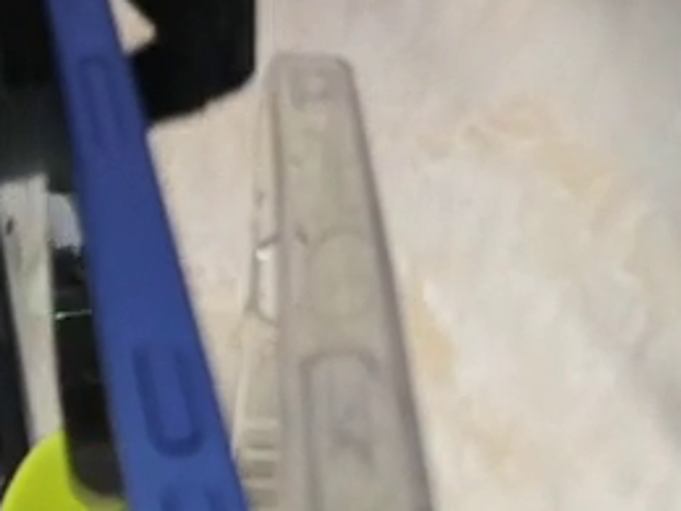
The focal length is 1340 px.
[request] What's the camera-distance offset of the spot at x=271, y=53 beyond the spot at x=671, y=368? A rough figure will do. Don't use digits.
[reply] seventeen centimetres
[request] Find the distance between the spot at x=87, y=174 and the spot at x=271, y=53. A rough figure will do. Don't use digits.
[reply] twenty-seven centimetres
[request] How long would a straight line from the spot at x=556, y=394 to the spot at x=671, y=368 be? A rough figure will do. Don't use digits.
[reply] three centimetres
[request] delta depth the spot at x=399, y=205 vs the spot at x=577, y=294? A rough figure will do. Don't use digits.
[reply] six centimetres
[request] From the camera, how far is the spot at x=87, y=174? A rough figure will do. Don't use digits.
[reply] twelve centimetres
